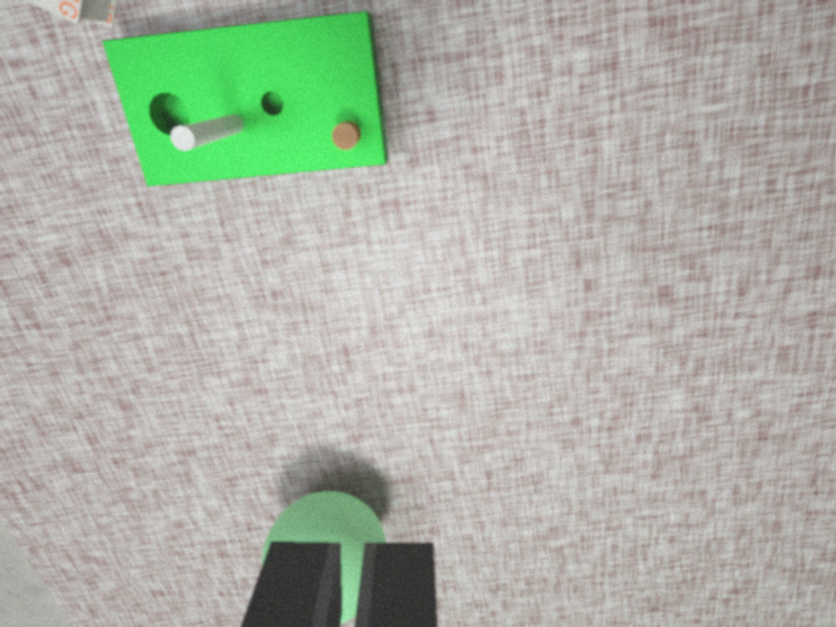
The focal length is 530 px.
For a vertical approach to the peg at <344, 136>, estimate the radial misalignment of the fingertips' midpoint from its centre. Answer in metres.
0.07 metres
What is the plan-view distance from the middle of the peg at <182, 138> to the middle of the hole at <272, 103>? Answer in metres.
0.02 metres
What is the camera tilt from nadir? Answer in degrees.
25°
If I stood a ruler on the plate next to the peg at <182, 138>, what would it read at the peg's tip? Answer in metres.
0.05 metres
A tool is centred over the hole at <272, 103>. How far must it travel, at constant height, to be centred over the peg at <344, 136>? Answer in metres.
0.03 metres
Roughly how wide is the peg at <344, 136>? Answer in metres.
0.01 metres
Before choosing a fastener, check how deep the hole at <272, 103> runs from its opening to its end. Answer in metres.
0.01 metres
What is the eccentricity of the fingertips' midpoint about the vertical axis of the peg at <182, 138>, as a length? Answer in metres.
0.09 metres
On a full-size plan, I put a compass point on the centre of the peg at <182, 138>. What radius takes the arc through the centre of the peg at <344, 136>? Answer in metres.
0.04 metres
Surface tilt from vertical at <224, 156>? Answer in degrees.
90°
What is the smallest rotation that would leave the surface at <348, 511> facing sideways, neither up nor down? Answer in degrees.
6°
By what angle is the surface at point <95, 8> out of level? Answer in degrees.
90°
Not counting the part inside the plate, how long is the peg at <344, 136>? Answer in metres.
0.01 metres
